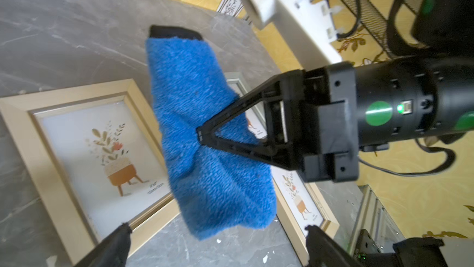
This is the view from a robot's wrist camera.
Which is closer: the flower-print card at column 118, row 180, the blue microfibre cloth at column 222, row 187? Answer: The blue microfibre cloth
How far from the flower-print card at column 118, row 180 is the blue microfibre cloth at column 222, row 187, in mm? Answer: 148mm
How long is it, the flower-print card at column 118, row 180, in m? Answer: 0.14m
